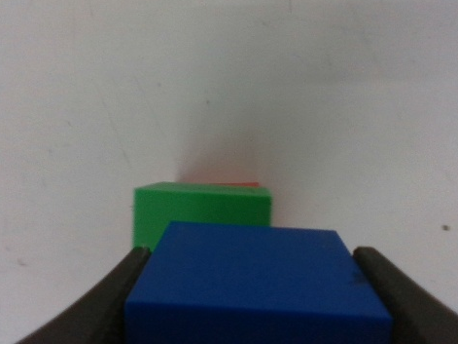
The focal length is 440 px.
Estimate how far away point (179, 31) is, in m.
0.27
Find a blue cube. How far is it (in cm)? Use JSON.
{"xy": [241, 285], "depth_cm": 11.2}
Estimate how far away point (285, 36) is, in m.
0.27
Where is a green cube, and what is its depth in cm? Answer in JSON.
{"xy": [170, 202], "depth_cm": 17.9}
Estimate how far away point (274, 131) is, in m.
0.26
